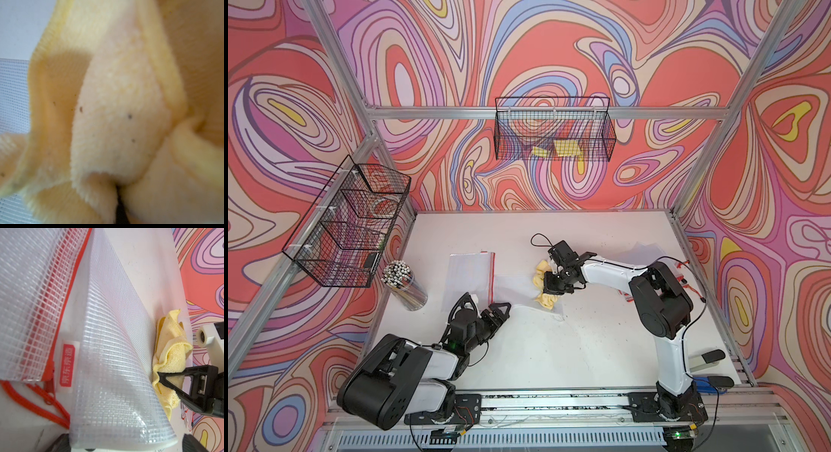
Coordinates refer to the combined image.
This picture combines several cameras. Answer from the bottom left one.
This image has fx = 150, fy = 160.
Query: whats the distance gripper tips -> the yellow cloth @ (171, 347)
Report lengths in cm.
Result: 14.9 cm
